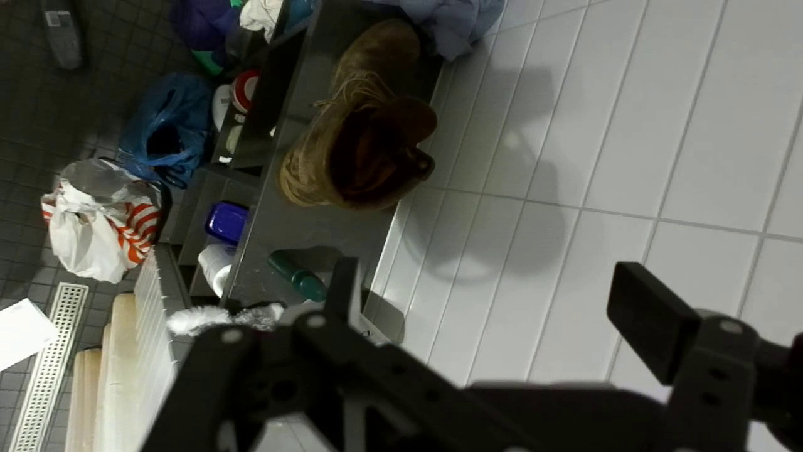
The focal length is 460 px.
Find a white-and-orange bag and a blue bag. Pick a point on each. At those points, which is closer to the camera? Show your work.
White-and-orange bag: at (101, 209), depth ~ 104.4 cm
Blue bag: at (165, 132), depth ~ 116.6 cm
Comparison: 104.4 < 116.6
Closer: white-and-orange bag
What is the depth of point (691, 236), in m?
0.351
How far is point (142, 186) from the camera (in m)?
1.236
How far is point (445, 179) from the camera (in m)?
0.630
